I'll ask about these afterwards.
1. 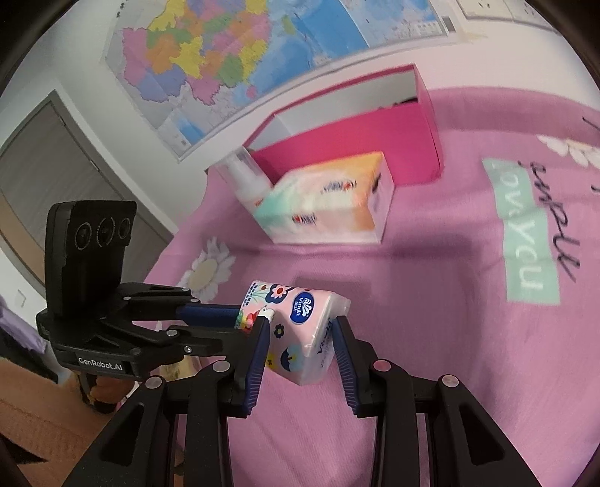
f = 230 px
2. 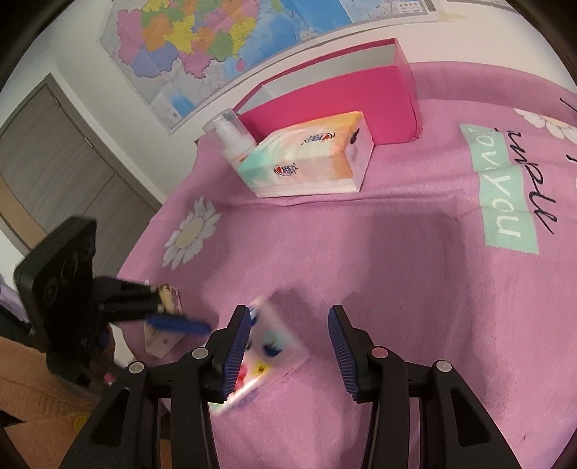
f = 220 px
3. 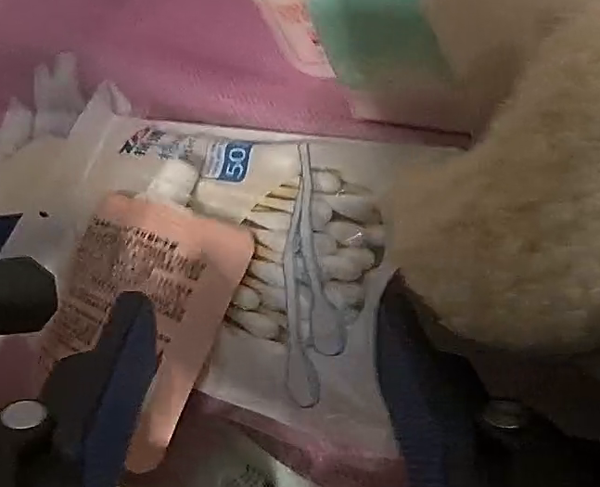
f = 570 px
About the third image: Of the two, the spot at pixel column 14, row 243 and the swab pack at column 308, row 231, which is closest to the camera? It looks like the swab pack at column 308, row 231 is nearer.
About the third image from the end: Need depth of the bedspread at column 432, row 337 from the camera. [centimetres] I'd say 12.6 centimetres.
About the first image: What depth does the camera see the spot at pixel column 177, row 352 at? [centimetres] I'd say 11.2 centimetres.
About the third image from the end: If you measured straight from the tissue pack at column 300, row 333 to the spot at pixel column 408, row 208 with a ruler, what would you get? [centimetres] I get 16.5 centimetres.
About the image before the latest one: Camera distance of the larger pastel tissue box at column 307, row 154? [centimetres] The camera is 18.3 centimetres from the larger pastel tissue box at column 307, row 154.
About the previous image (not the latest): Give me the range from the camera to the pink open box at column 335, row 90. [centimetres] Looks like 19.2 centimetres.
